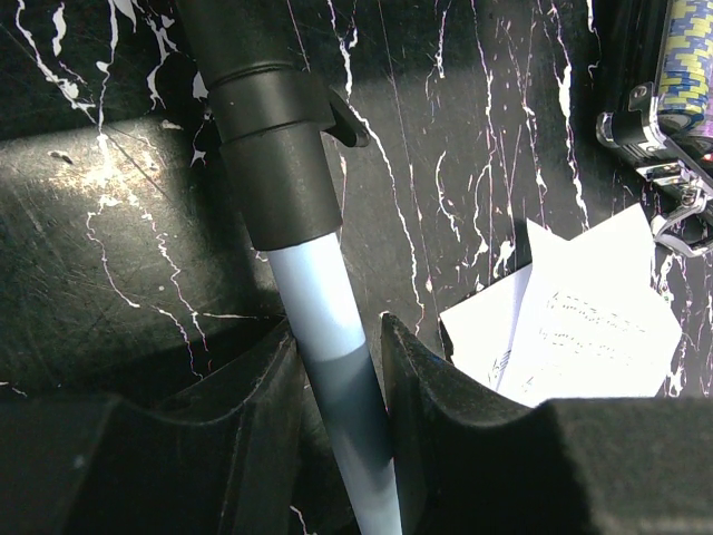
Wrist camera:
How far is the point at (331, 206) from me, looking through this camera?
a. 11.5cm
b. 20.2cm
a.
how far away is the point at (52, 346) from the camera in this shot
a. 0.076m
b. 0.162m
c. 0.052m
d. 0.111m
d.
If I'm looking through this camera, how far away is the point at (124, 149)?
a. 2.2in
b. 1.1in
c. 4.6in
c.
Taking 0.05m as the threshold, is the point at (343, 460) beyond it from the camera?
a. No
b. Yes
b.
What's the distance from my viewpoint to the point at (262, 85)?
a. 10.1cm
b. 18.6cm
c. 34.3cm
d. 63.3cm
a.
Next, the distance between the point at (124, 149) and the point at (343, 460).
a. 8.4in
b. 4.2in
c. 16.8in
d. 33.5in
b.
